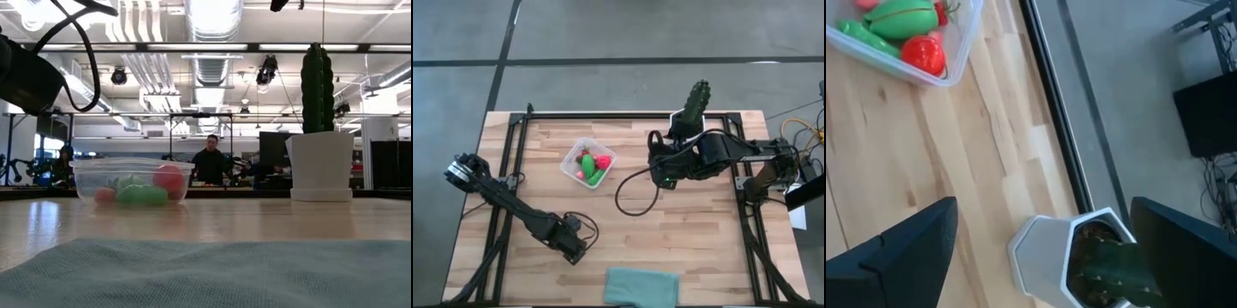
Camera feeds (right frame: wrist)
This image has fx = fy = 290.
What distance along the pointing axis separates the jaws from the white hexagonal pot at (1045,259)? 20.3 centimetres ahead.
